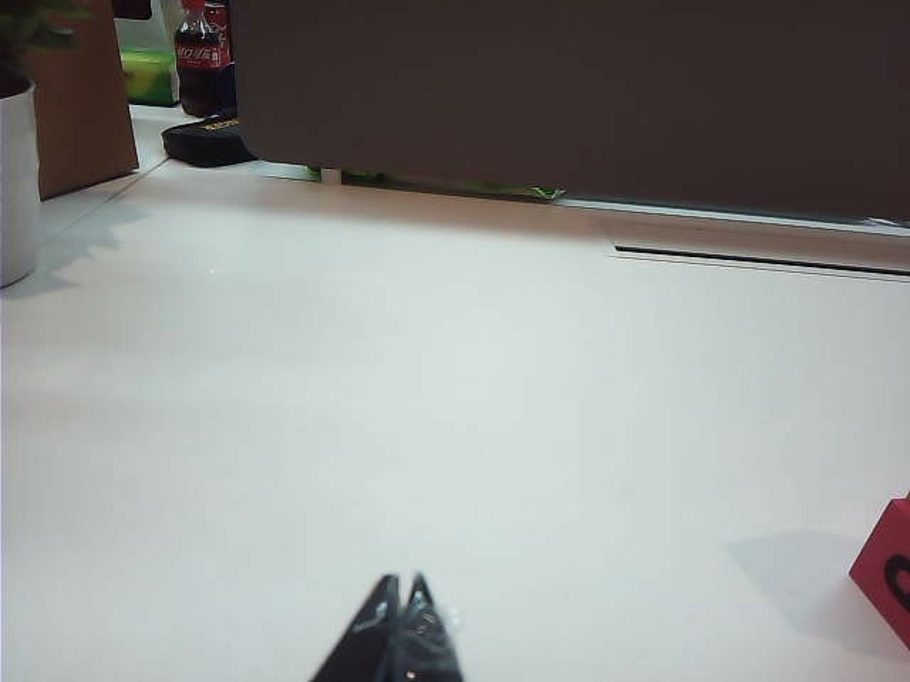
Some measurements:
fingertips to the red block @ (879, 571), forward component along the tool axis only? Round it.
15 centimeters
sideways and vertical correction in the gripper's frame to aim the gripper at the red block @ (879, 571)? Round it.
right by 20 centimeters and down by 16 centimeters
